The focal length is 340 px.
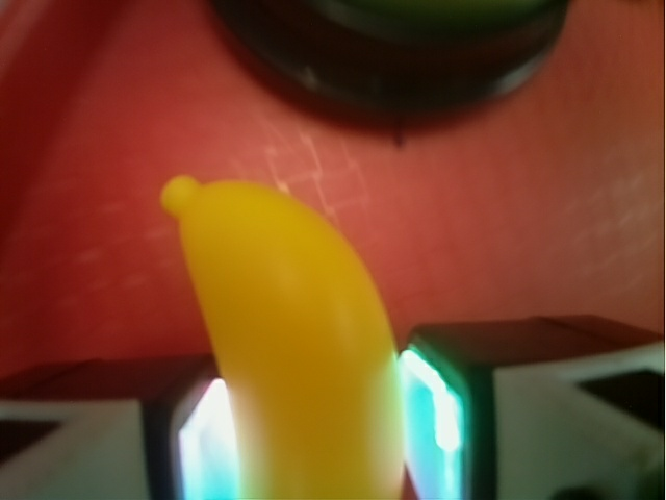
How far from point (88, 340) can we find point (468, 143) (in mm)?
108

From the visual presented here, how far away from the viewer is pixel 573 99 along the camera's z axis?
9.1 cm

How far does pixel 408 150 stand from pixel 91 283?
85 millimetres

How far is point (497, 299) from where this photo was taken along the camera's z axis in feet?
0.30

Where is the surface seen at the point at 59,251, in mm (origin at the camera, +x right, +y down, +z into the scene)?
(-62, -1, 80)

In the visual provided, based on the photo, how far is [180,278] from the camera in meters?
0.08

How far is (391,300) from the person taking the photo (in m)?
0.09

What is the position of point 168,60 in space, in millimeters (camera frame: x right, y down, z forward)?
(-36, -48, 81)

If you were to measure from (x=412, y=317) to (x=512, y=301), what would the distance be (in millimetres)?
28

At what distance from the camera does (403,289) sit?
3.45 inches

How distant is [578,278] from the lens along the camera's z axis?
0.302 feet

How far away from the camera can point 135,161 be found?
8.1 cm

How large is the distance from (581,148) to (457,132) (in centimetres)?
3.9

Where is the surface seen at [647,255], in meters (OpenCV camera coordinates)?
(0.101, 0.000, 0.094)

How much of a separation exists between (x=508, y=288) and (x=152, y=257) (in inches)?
3.61

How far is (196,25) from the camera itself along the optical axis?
8.2cm

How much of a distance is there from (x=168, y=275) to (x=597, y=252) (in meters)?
0.12

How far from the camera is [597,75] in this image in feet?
0.30
